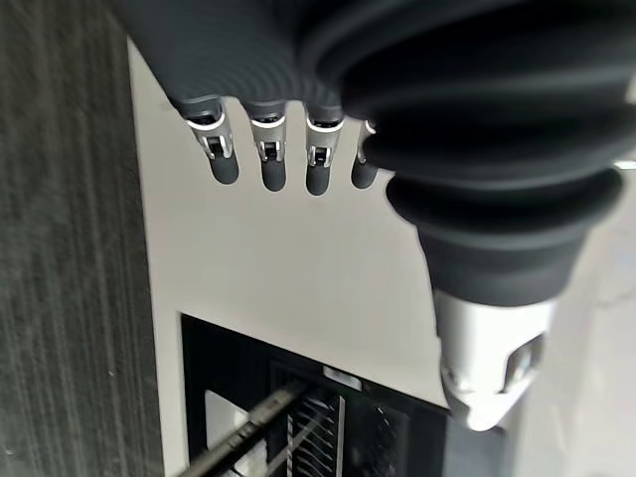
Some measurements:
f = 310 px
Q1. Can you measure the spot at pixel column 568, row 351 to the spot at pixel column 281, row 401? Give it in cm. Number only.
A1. 33.7

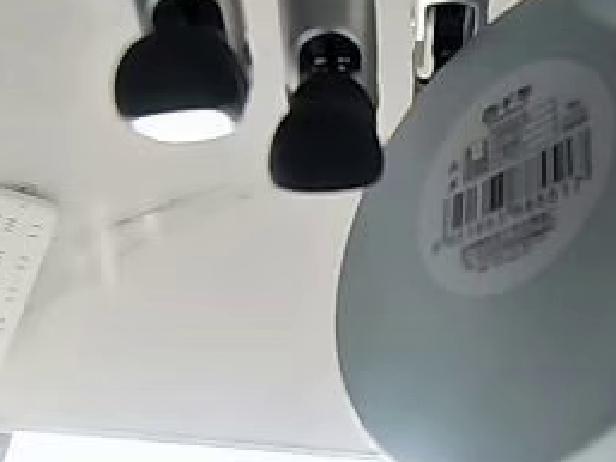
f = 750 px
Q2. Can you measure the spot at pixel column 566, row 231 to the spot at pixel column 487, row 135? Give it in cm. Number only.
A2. 2.6

